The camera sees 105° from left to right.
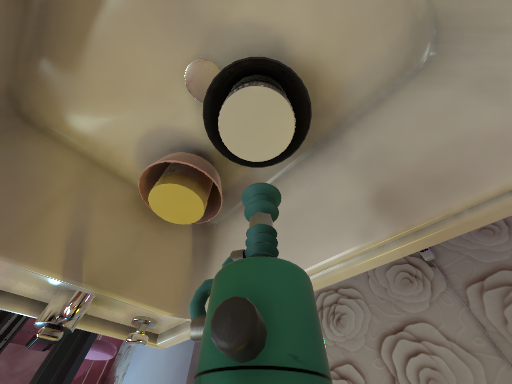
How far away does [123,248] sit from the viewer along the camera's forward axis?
0.284m

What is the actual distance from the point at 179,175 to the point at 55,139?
195mm

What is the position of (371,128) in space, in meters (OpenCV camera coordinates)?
(0.136, -0.075, 0.235)

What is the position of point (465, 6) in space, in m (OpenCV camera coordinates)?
(0.178, -0.158, 0.169)

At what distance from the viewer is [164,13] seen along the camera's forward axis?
20.2 centimetres

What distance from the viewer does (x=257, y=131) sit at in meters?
0.199

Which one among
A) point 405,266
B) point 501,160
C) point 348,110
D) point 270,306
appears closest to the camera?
point 270,306

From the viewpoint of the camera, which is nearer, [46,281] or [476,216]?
[476,216]

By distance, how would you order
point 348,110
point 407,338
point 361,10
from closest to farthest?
point 361,10 → point 348,110 → point 407,338

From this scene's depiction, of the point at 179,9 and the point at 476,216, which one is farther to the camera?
the point at 179,9

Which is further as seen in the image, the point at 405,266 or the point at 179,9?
the point at 405,266

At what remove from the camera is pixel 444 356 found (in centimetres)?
46.6

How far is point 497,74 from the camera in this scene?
16.6cm

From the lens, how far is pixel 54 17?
206 millimetres

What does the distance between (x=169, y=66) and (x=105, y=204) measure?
0.213 meters

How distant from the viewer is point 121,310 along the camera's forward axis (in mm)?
313

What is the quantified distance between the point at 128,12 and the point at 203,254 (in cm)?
33.4

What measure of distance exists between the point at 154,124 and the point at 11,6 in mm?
150

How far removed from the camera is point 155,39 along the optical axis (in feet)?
0.707

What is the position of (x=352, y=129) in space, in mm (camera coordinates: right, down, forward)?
(124, -80, 255)

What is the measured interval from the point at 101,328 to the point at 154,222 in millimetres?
195

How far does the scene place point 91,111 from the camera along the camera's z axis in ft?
0.867

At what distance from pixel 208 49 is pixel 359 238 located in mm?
254
